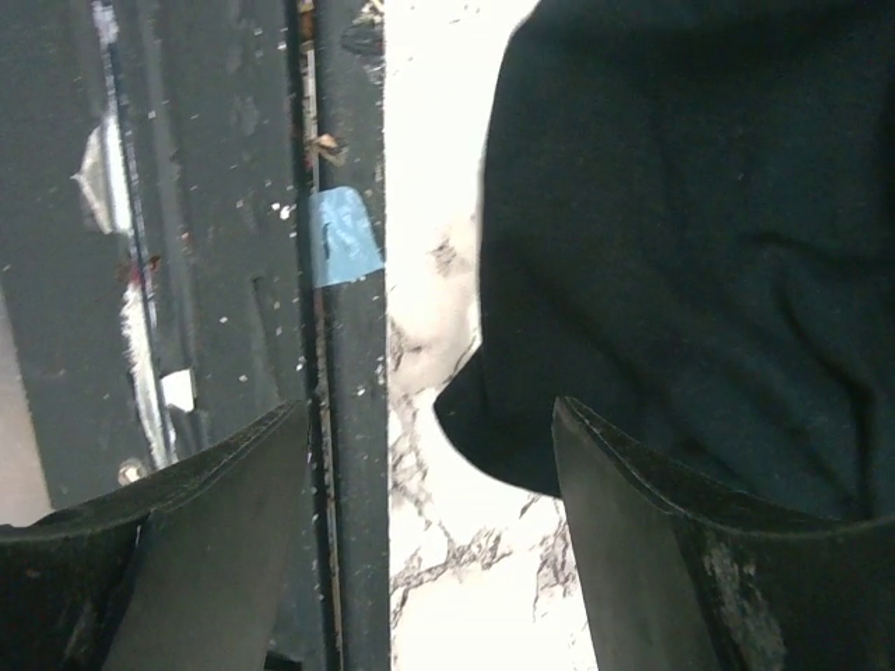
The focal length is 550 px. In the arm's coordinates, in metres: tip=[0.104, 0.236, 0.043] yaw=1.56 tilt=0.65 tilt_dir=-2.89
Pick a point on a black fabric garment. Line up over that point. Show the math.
Black fabric garment: at (688, 269)
Where the gripper would land: (451, 374)
Offset right in the image ≈ 0.069 m
Offset up in the image ≈ 0.037 m
Image right, in the arm's axes = (cos(yaw), sin(yaw)) = (cos(1.56), sin(1.56)) = (0.011, 1.000)
Image up, in the arm's axes = (-sin(yaw), cos(yaw)) = (-1.000, 0.011)
Move = offset right × image right + offset up × image up = 0.069 × (0.011, 1.000) + 0.037 × (-1.000, 0.011) = (-0.036, 0.069) m
Goal = tip + move = (0.104, 0.236) + (-0.036, 0.069) = (0.068, 0.305) m
Distance to move = √((-0.036)² + 0.069²) = 0.078 m
Lined up before moving (within 0.02 m)? 0.078 ≥ 0.02, so no
